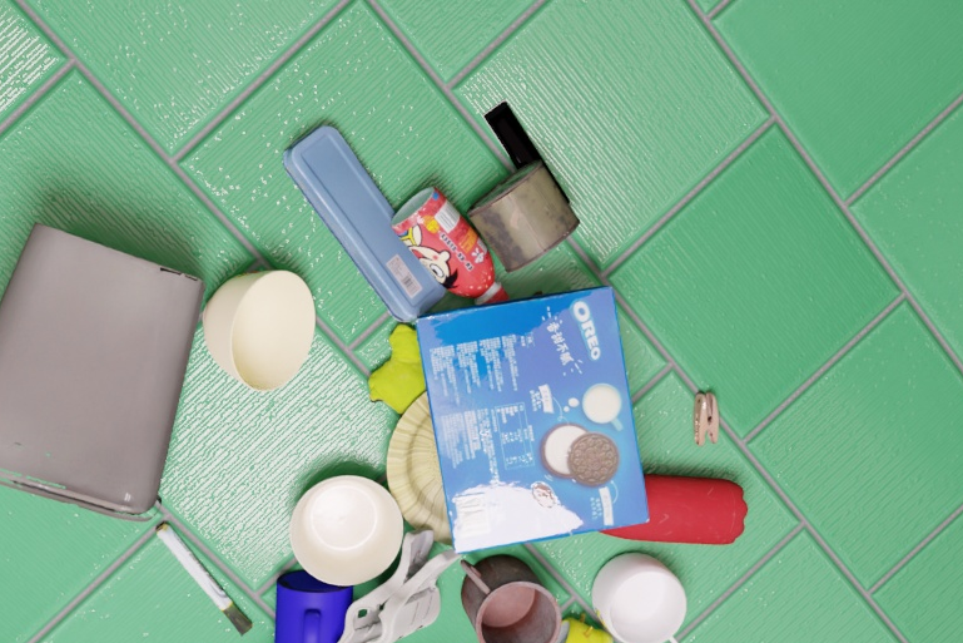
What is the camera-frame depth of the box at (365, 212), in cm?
115.3
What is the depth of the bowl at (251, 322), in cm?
111.9
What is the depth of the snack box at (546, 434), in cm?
113.5
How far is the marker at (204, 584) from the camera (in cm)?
119.8
